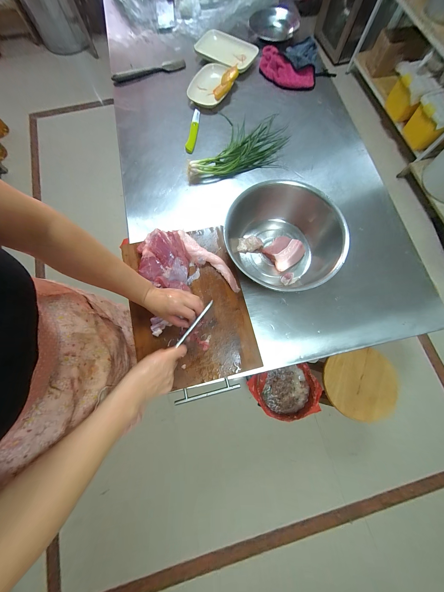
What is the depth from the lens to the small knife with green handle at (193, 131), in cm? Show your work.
Edge pixels: (199, 110), (188, 153)
Real size parallel to the image plane ≈ 14.5 cm
Size in the image = √((199 - 188)² + (153 - 110)²) = 44 px
Focal length ≈ 190 px
Distance = focal length · real size / size in the image = 190 · 14.5 / 44 = 62.6 cm
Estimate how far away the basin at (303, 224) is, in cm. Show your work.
Edge pixels: (223, 236), (349, 236)
Real size parallel to the image plane ≈ 31.6 cm
Size in the image = 349 - 223 = 126 px
Distance = focal length · real size / size in the image = 190 · 31.6 / 126 = 47.7 cm
